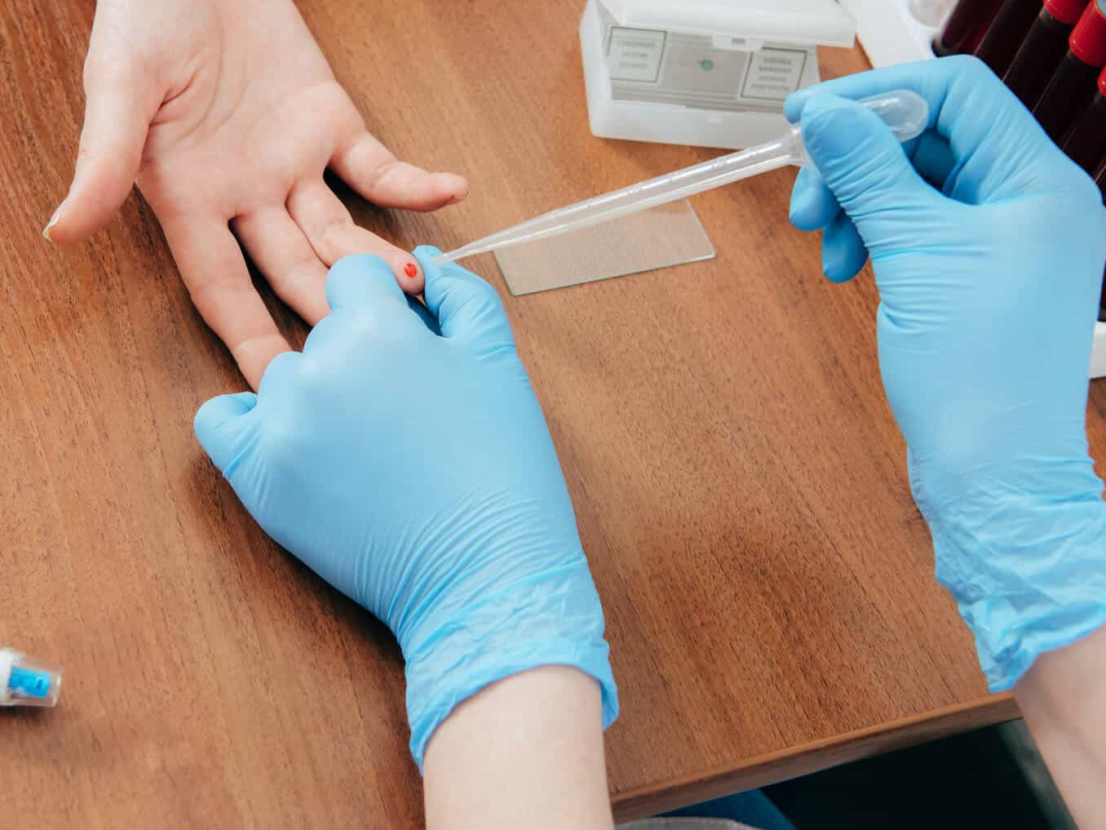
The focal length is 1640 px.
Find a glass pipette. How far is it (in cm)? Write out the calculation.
Position in the image: (688, 181)
Opposite edges: (434, 259), (923, 103)
Apparent size = sqrt((923 - 434)^2 + (259 - 103)^2) = 513 px
Actual size: about 15.5 cm
Depth = focal length * actual size / apparent size = 1640 * 15.5 / 513 = 49.6 cm
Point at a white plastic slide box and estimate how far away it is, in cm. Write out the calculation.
Position in the image: (701, 52)
Opposite edges: (584, 62), (851, 39)
Apparent size = sqrt((851 - 584)^2 + (62 - 39)^2) = 268 px
Actual size: about 8.5 cm
Depth = focal length * actual size / apparent size = 1640 * 8.5 / 268 = 52.0 cm
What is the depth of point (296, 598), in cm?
43.1
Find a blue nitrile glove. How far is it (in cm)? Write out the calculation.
Position in the image: (982, 346)
Opposite edges: (904, 67), (1060, 645)
Apparent size = sqrt((1060 - 904)^2 + (645 - 67)^2) = 599 px
Actual size: about 16.3 cm
Depth = focal length * actual size / apparent size = 1640 * 16.3 / 599 = 44.6 cm
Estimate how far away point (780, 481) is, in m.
0.463
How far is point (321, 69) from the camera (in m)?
0.518
